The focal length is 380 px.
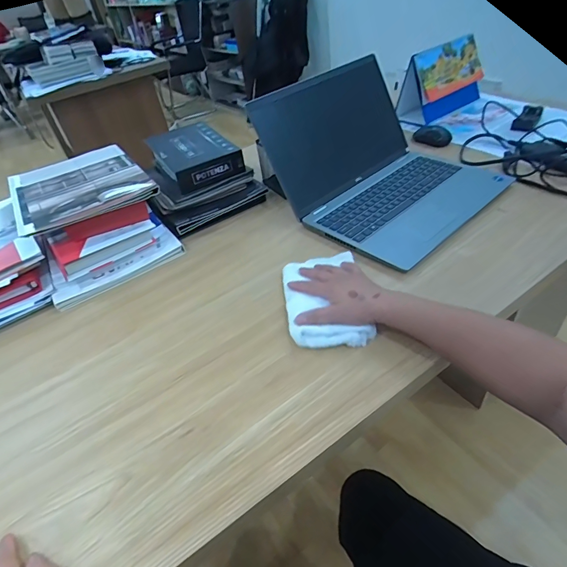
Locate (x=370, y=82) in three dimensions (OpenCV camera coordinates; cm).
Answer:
(19.0, -43.5, 83.1)

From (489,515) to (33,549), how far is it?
1.004 m

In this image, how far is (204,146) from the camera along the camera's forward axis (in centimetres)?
79.5

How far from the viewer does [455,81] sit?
36.73 inches

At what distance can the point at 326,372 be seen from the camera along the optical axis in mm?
475

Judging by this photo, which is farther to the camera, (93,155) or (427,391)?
(427,391)

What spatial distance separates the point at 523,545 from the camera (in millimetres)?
897

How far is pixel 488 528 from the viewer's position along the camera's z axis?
0.933 meters

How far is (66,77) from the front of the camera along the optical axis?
1.940 meters

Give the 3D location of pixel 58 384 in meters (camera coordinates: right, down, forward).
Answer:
(-0.302, 0.136, 0.514)

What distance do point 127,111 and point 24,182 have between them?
169.0 centimetres

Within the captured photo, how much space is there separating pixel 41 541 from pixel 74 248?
424mm

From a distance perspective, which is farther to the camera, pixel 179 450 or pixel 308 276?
pixel 308 276

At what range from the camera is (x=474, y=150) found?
2.751ft

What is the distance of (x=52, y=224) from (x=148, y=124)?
1.924 metres

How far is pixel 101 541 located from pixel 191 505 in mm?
87

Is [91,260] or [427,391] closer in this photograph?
[91,260]

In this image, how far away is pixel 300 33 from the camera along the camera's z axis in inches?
96.09

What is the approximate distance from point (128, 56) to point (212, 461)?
2.487 metres

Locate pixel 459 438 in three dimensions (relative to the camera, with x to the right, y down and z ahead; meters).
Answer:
(0.504, 0.442, 1.094)

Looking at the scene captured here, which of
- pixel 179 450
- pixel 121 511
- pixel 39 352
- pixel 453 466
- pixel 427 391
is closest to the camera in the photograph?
pixel 121 511

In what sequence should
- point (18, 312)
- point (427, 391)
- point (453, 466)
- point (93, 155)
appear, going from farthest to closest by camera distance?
1. point (427, 391)
2. point (453, 466)
3. point (93, 155)
4. point (18, 312)

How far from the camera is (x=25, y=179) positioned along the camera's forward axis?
29.12 inches
